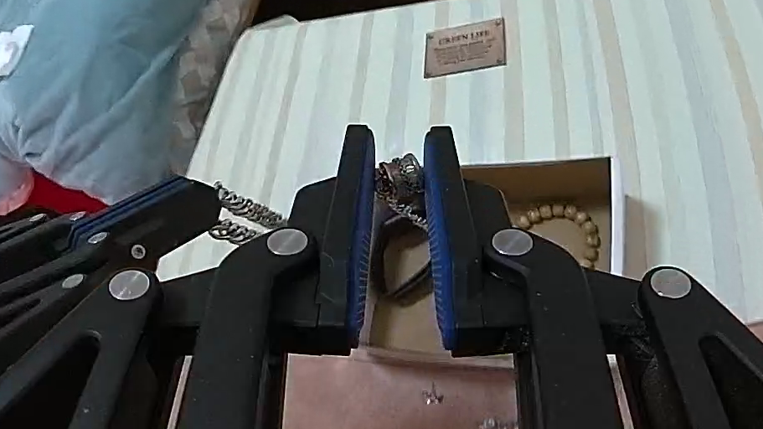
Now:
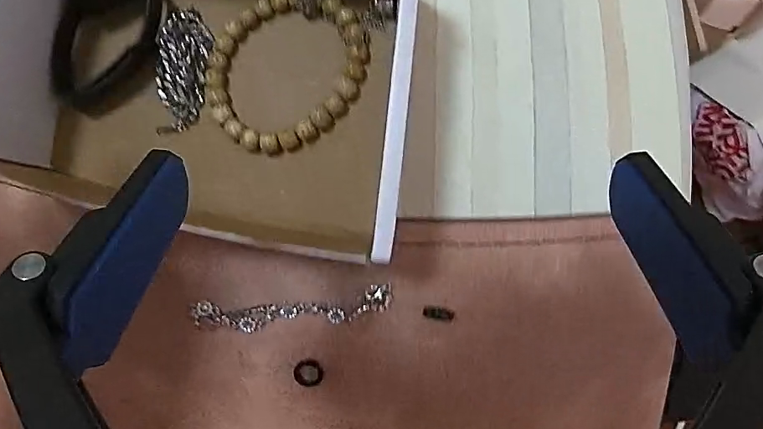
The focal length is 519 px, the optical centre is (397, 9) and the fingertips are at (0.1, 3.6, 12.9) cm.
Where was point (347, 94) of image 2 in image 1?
[586, 269]
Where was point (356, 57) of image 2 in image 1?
[590, 244]
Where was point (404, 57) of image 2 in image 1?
[618, 246]
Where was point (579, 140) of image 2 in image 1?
[748, 273]
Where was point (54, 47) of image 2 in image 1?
[372, 264]
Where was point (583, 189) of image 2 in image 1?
[754, 306]
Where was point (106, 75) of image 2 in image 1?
[415, 279]
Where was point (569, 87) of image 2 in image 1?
[739, 238]
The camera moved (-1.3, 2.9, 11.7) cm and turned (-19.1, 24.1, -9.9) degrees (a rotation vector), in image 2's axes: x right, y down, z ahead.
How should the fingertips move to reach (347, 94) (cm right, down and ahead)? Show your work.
Same point in image 1: (586, 269)
Lens distortion: too large to triangulate
Estimated depth: about 22.7 cm
Right of the camera = (x - centre x) * depth / focal length = (347 - 397) * 22.7 / 519 = -2.2 cm
Down from the camera = (y - centre y) * depth / focal length = (94 - 9) * 22.7 / 519 = 3.7 cm
From the fingertips = (right, down, depth) - fingertips = (-2.2, 3.7, 22.7) - (0.1, 3.6, 12.9) = (-2.3, 0.1, 9.8) cm
Between the fingers? no
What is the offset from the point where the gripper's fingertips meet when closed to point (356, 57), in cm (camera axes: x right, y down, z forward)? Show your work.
Same point in image 1: (590, 244)
Lens distortion: too large to triangulate
Estimated depth: about 23.3 cm
Right of the camera = (x - centre x) * depth / focal length = (356 - 397) * 23.3 / 519 = -1.8 cm
Down from the camera = (y - centre y) * depth / focal length = (57 - 9) * 23.3 / 519 = 2.2 cm
From the fingertips = (right, down, depth) - fingertips = (-1.8, 2.2, 23.3) - (0.1, 3.6, 12.9) = (-1.9, -1.4, 10.4) cm
Between the fingers? no
